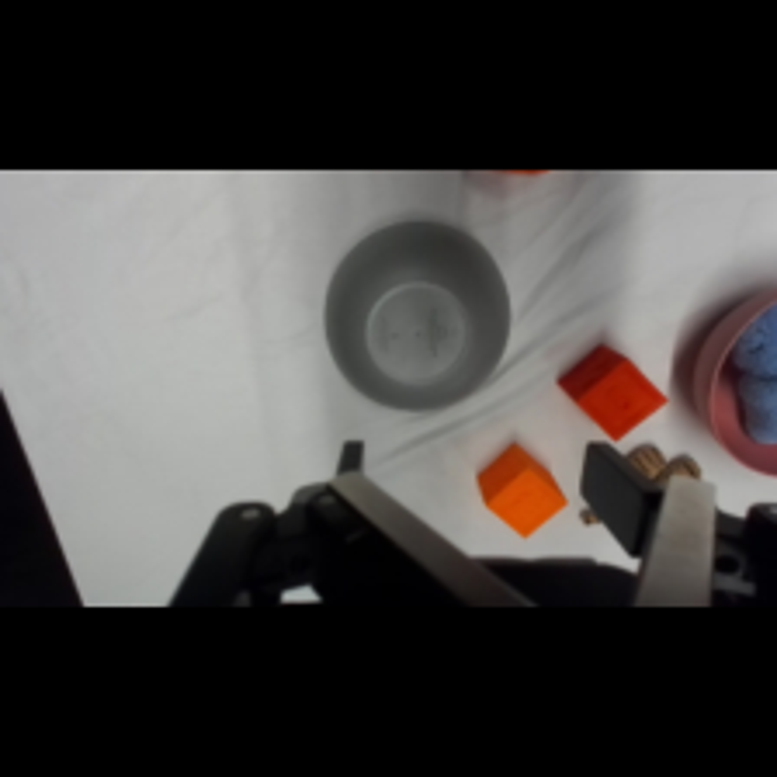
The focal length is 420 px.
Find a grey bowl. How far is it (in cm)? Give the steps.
Location: (417, 313)
Opposite edges: (417, 223), (417, 407)
Span in pixels = 407 − 223 = 184 px
Actual span ≈ 15.9 cm
Distance = focal length × actual span / span in pixels = 420 × 15.9 / 184 = 36.3 cm
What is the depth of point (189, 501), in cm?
47.2
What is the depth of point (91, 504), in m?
0.477
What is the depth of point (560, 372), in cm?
41.3
